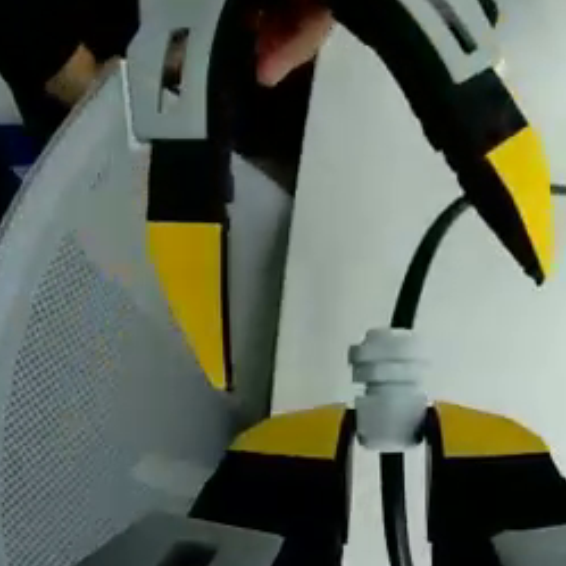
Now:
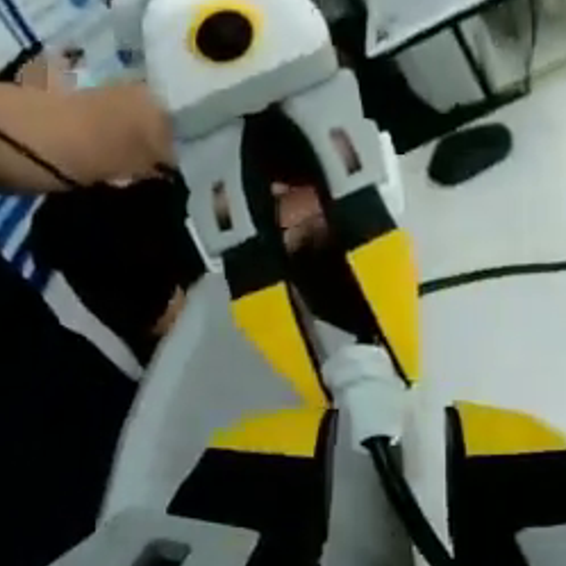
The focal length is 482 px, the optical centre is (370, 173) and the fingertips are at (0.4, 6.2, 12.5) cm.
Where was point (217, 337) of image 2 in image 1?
[114, 168]
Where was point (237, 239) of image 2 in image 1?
[178, 133]
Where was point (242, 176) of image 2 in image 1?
[216, 29]
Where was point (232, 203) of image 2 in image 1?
[190, 62]
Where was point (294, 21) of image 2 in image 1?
out of view
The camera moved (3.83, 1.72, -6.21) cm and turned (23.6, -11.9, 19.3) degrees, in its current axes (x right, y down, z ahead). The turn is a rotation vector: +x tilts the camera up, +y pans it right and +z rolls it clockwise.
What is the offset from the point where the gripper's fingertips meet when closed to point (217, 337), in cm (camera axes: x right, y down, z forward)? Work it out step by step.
Match in image 1: (114, 168)
Lens distortion: too large to triangulate
Depth ≈ 32.0 cm
Right of the camera ≈ -11.1 cm
Down from the camera ≈ 11.8 cm
From the fingertips = (right, down, depth) − fingertips = (-11.1, 11.8, 32.0) − (0.4, 6.2, 12.5) = (-11.5, 5.6, 19.5) cm
If I closed now, would that point be between the fingertips? no
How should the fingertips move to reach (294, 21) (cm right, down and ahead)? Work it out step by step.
Match in image 1: out of view, so can't triangulate
Depth ≈ 18.0 cm
Right of the camera ≈ -3.0 cm
Down from the camera ≈ -6.0 cm
From the fingertips = (right, down, depth) − fingertips = (-3.0, -6.0, 18.0) − (0.4, 6.2, 12.5) = (-3.4, -12.2, 5.5) cm
If I closed now, would that point be between the fingertips? no
